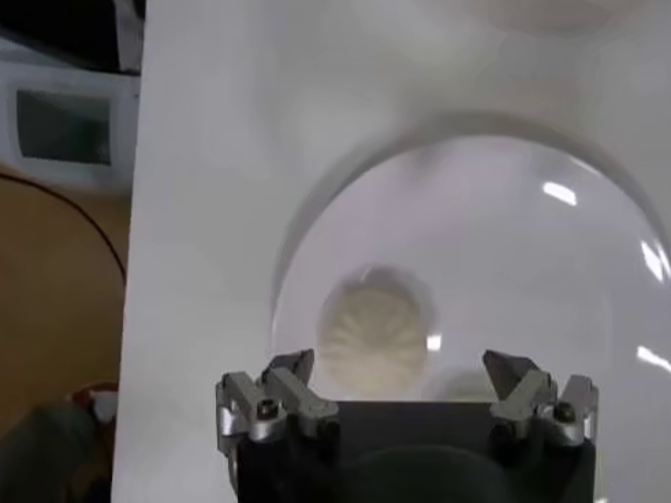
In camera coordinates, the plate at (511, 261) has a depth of 325 millimeters.
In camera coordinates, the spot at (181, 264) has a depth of 341 millimeters.
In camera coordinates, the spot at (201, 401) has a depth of 346 millimeters.
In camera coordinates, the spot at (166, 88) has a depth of 334 millimeters.
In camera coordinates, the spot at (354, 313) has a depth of 325 millimeters.
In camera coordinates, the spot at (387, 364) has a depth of 332 millimeters.
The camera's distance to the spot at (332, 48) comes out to 324 millimeters.
